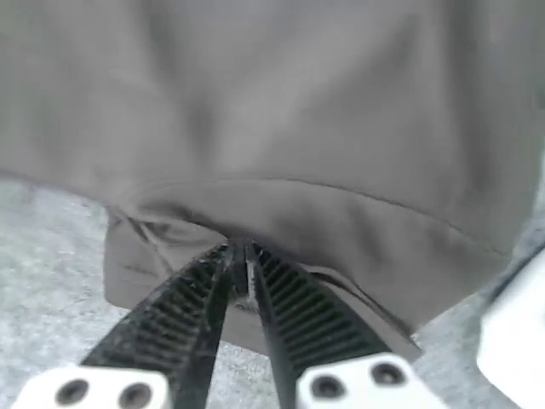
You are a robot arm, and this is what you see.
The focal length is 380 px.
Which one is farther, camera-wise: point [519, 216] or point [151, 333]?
point [519, 216]
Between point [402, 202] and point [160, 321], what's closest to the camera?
point [160, 321]
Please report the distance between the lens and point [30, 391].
~7.2 cm
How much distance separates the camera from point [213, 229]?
~14.0 cm
